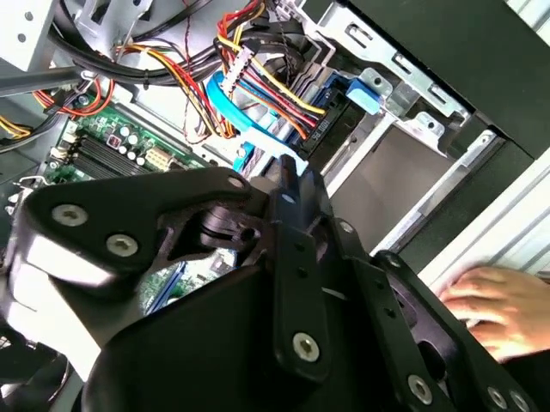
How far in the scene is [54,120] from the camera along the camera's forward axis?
298 millimetres

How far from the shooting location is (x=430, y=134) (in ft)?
0.574

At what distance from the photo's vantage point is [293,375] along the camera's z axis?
60 millimetres

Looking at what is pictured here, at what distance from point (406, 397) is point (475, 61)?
0.141 metres

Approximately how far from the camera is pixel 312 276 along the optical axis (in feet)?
0.276

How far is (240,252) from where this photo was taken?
4.45 inches

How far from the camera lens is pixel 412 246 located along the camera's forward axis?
181 mm

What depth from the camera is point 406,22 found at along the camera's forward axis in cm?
13.8

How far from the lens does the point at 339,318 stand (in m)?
0.086

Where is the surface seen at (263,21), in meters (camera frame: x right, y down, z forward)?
(-0.007, -0.125, 0.232)

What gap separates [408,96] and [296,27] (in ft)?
0.390

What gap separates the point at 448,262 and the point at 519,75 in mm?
295

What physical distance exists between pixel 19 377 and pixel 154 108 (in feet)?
0.870

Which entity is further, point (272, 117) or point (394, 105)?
point (272, 117)

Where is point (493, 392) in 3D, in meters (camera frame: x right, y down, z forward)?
(0.052, 0.045, 0.079)

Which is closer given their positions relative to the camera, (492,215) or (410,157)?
(410,157)

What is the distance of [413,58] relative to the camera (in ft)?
0.487

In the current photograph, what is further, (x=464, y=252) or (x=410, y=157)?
(x=464, y=252)

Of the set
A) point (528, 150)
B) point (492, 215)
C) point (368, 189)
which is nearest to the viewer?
point (528, 150)

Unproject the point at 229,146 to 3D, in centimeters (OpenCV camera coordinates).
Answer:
(-4.2, -5.6, 32.8)

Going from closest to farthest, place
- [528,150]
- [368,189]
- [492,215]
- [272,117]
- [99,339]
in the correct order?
[99,339] < [528,150] < [272,117] < [368,189] < [492,215]

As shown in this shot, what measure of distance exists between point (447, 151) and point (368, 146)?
3.8cm

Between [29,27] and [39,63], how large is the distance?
9.1 cm
